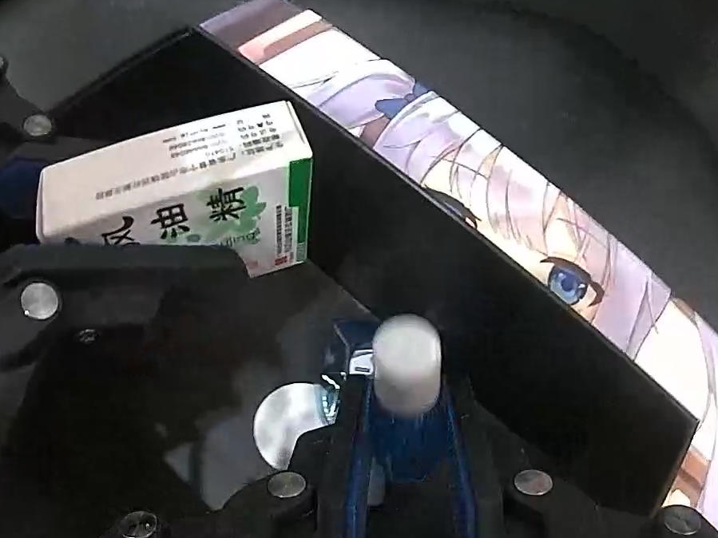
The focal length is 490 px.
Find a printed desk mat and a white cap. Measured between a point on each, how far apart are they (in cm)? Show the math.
Printed desk mat: at (624, 276), depth ≈ 20.2 cm
White cap: at (408, 380), depth ≈ 9.7 cm
Offset across the image ≈ 9.8 cm
Depth offset = 20.2 − 9.7 = 10.5 cm
Straight-line distance = √(offset across the image² + depth offset²) = √(9.8² + 10.5²) = 14.4 cm
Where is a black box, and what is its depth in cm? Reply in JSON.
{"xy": [544, 348], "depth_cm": 11.6}
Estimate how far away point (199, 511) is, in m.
0.129
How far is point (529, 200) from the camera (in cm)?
21.1
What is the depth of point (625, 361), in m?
0.099
